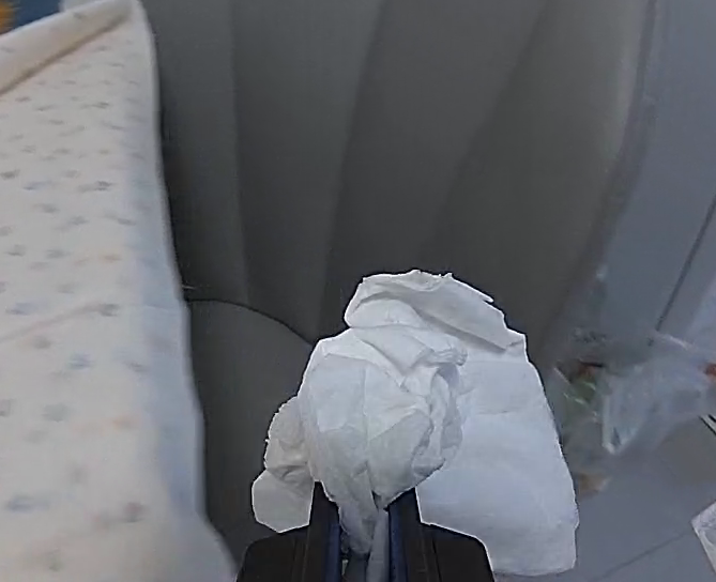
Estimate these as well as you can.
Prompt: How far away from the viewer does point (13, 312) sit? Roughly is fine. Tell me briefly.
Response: Roughly 9in.

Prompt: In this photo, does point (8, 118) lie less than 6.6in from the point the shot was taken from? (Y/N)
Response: N

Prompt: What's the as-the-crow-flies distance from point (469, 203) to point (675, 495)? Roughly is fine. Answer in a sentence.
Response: That's roughly 32in.

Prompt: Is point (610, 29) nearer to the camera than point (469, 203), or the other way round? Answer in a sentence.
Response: That's point (610, 29).

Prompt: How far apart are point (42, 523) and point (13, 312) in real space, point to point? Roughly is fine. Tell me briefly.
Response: 4in or so.

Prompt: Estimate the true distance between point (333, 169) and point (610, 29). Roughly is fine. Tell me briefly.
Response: Close to 10in.

